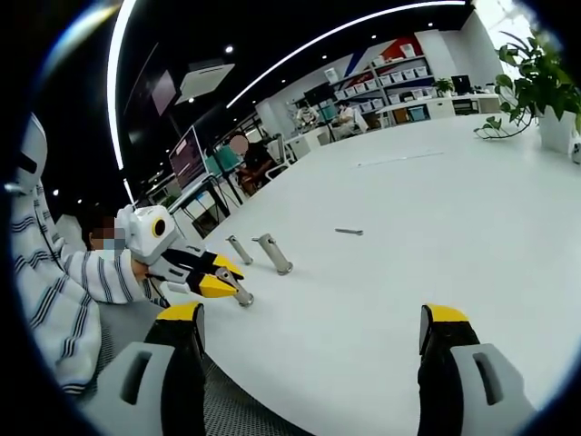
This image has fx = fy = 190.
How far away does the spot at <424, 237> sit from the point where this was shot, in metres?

0.212

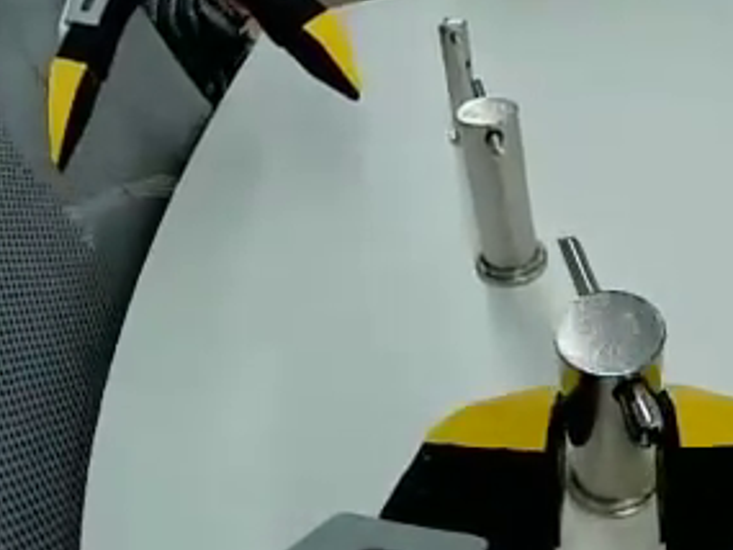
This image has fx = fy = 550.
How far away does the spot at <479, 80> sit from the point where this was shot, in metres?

0.323

